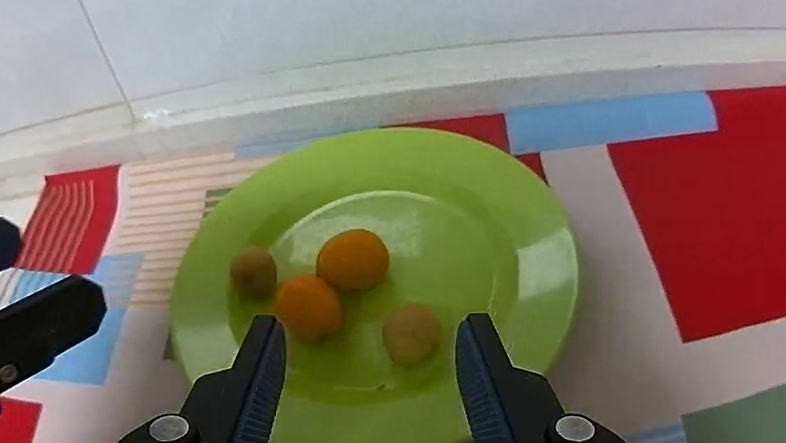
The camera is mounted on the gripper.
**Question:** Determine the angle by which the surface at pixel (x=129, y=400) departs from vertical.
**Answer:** 90 degrees

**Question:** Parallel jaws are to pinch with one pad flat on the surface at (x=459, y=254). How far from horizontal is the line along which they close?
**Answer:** 86 degrees

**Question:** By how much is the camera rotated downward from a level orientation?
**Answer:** 47 degrees

